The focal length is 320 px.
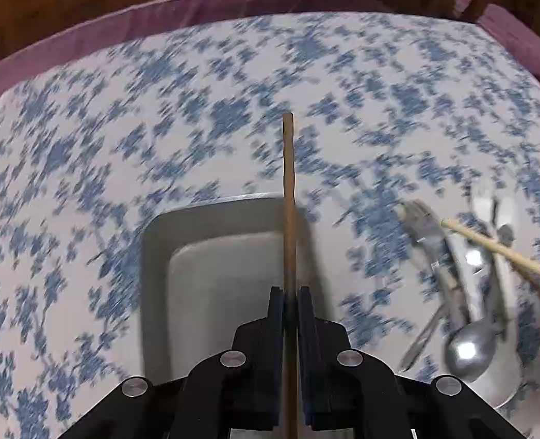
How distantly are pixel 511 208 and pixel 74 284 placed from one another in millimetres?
456

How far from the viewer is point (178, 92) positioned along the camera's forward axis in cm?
38.2

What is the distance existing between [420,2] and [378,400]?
35.68 inches

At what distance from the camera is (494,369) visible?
0.199 metres

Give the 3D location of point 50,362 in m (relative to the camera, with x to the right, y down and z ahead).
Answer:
(-0.202, 0.129, 0.215)

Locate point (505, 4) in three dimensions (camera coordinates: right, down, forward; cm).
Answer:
(110.7, -103.9, 93.1)

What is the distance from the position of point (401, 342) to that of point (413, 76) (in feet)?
1.196

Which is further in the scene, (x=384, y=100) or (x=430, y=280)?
(x=384, y=100)

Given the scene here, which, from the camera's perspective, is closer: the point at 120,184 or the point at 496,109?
the point at 120,184

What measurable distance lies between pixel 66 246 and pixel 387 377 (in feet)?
1.021

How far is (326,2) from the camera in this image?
77.5 centimetres

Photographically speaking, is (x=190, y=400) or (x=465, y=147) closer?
(x=190, y=400)

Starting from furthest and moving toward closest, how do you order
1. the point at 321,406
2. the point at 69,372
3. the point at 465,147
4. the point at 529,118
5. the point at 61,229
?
the point at 529,118 > the point at 465,147 > the point at 61,229 > the point at 69,372 > the point at 321,406

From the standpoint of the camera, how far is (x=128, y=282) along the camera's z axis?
0.256m

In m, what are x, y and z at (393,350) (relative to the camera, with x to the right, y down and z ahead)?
(0.095, 0.102, 0.219)

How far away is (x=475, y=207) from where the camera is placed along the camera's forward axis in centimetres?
28.0

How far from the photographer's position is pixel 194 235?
0.257m

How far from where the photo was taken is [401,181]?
0.299 m

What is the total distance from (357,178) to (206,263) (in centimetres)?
16.4

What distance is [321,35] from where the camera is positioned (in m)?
0.452

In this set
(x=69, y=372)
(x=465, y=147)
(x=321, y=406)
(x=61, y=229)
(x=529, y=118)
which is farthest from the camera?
(x=529, y=118)

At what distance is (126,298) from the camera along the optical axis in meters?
0.248

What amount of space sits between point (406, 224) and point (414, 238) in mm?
15
